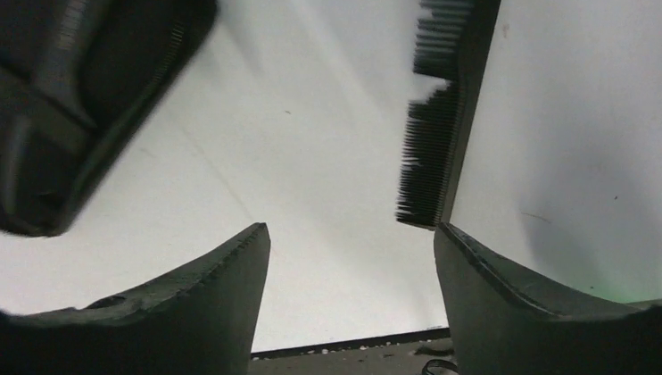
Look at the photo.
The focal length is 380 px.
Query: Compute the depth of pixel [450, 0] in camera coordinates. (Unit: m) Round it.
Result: ~0.14 meters
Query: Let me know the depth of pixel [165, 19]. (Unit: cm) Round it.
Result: ~15 centimeters
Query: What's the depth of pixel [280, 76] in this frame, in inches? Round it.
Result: ~7 inches
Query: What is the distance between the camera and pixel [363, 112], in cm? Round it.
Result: ~17 centimeters
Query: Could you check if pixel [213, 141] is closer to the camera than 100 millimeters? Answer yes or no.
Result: no
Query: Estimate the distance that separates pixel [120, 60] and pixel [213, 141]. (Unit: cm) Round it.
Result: ~5 centimeters
